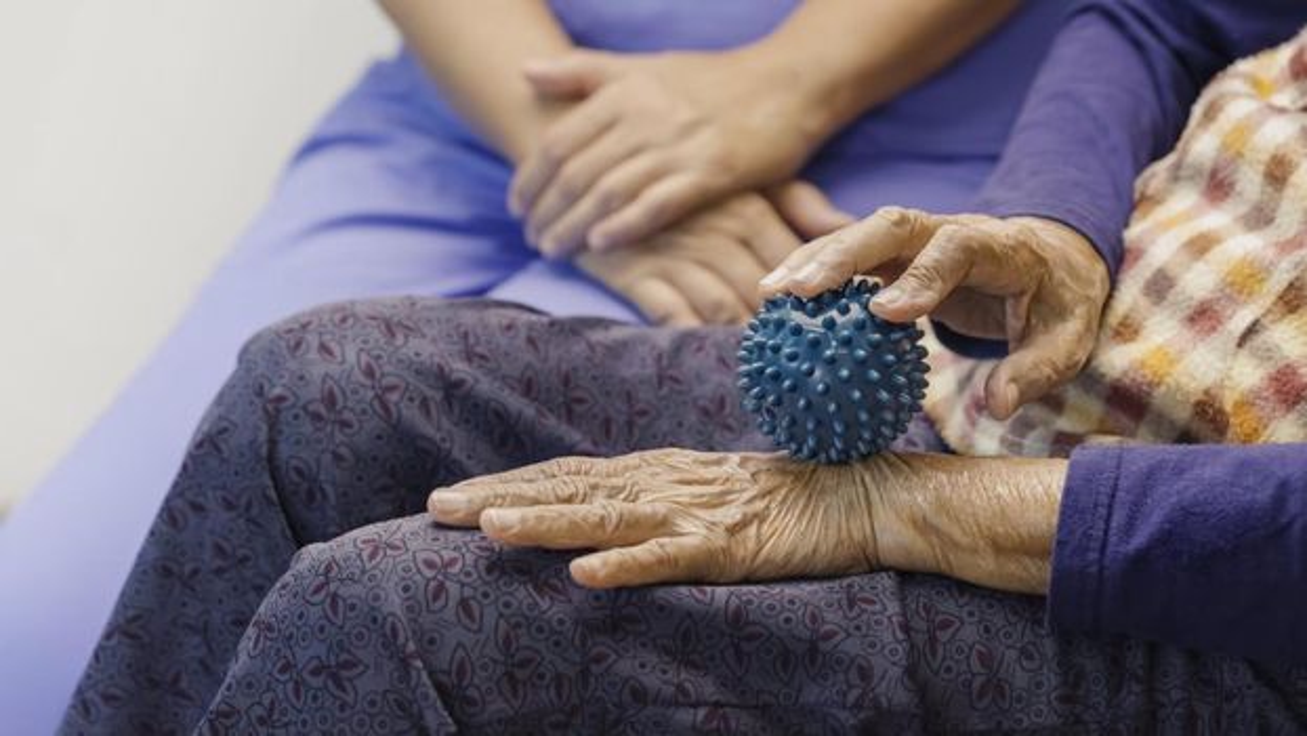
(1) What's the depth of the blue spiky massage ball at pixel (x=831, y=375) in this frame?
A. 504 mm
B. 1097 mm
C. 1619 mm
D. 744 mm
Solution: B
(2) Does a 54 mm opening suffice to grasp the blue spiky massage ball at pixel (x=831, y=375) across its width?
A. Yes
B. No
Solution: B
